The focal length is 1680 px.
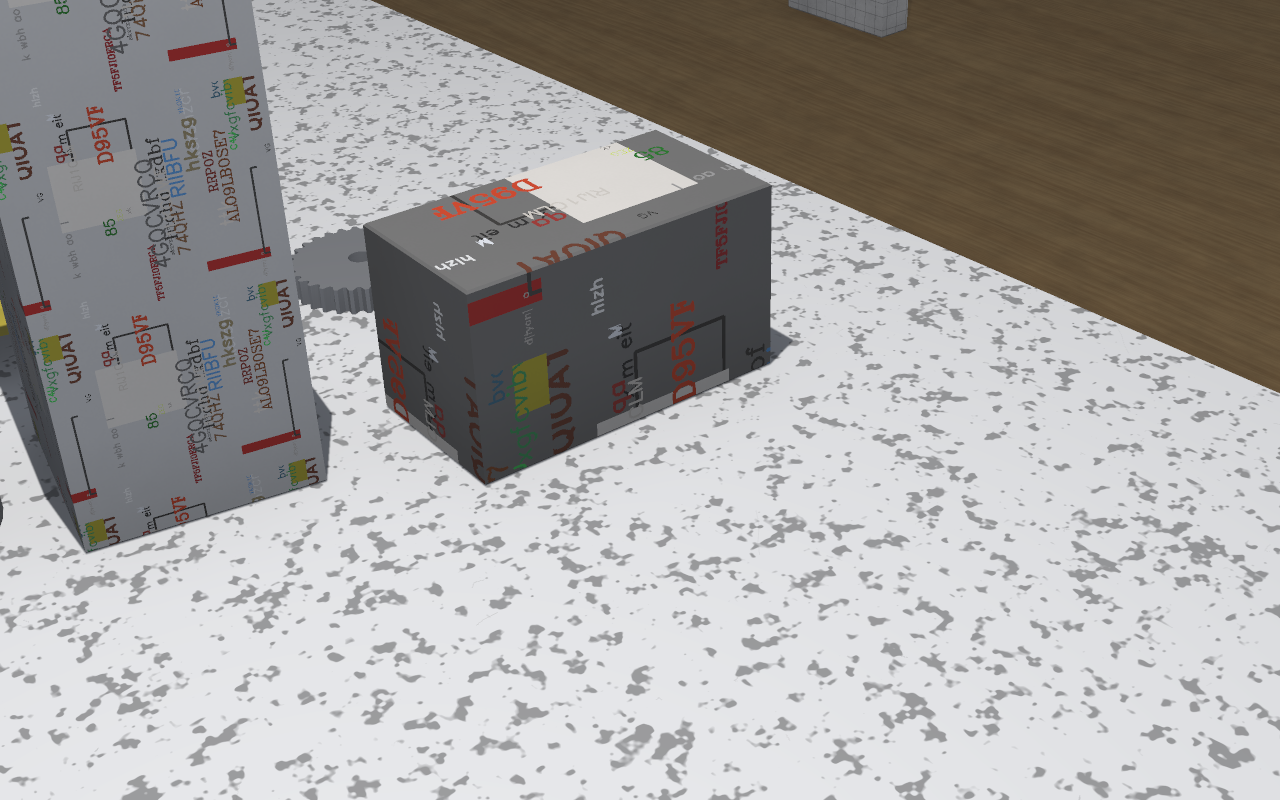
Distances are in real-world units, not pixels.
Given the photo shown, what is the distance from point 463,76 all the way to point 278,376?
1.188 ft

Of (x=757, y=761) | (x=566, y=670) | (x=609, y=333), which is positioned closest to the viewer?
(x=757, y=761)

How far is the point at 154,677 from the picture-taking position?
447 mm

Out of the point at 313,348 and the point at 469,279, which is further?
the point at 313,348

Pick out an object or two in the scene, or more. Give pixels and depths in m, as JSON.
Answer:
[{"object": "box", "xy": [570, 299], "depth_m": 0.509}]

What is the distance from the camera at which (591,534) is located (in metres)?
0.496

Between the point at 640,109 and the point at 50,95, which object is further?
the point at 640,109

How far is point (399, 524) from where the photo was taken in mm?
504

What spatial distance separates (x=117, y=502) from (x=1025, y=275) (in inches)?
75.74

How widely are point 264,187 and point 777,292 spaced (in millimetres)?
219

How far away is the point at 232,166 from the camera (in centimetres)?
46.3

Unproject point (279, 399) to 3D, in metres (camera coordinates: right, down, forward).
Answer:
(-0.108, 0.000, 0.503)

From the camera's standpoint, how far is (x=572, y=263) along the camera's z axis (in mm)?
504

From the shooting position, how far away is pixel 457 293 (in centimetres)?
48.9

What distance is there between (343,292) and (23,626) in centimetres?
19.2

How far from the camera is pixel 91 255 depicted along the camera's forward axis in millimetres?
455

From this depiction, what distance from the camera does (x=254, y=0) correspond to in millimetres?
941

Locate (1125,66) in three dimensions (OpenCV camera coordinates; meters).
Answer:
(0.853, -0.586, 2.942)
